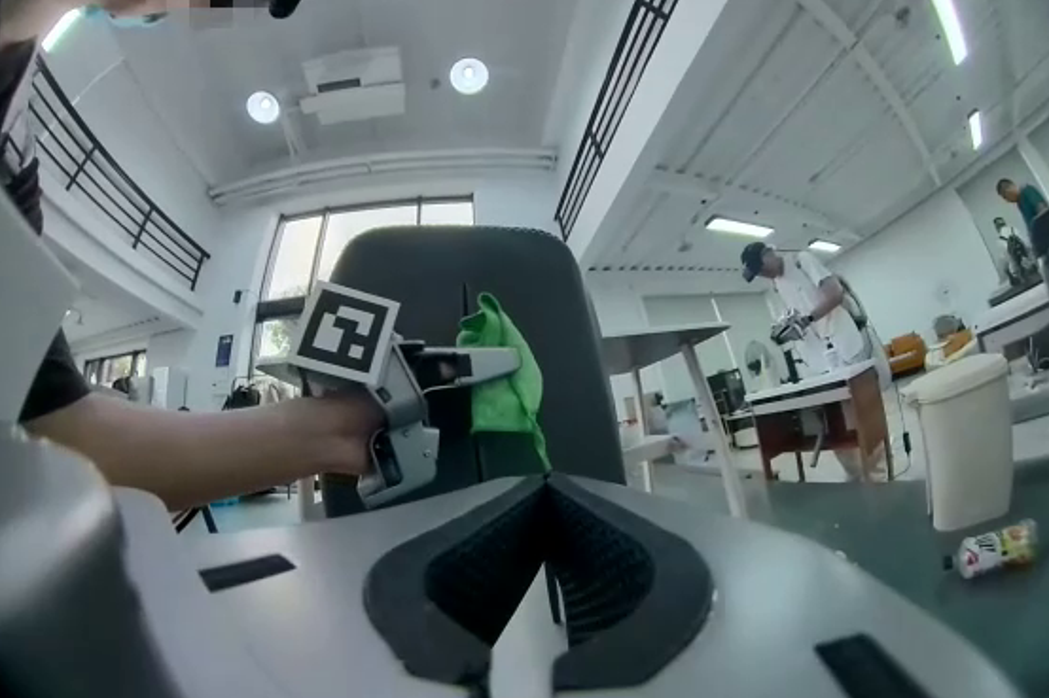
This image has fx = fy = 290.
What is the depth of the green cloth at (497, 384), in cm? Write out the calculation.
Real size ≈ 7.0 cm
Endpoints: (473, 389), (540, 377)
Size in pixels = √((540 − 473)² + (389 − 377)²) = 68 px
Distance = focal length × real size ÷ size in pixels = 290 × 7.0 ÷ 68 = 29.9 cm
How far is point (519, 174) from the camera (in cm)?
477.0
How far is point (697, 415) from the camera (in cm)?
334.6
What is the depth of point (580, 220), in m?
3.331
